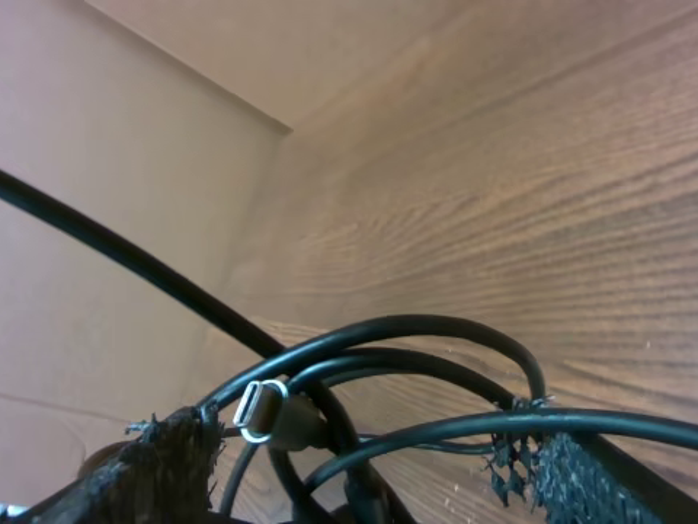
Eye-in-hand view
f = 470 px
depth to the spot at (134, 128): 0.868 m.
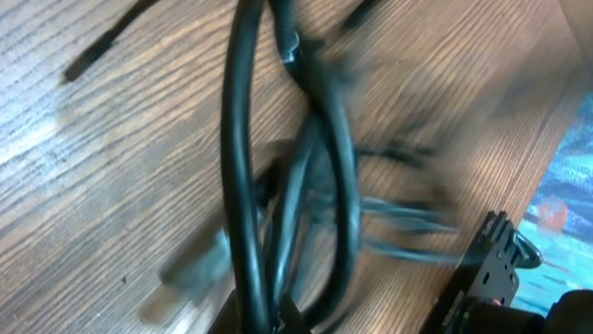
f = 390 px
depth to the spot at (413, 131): 0.423 m.
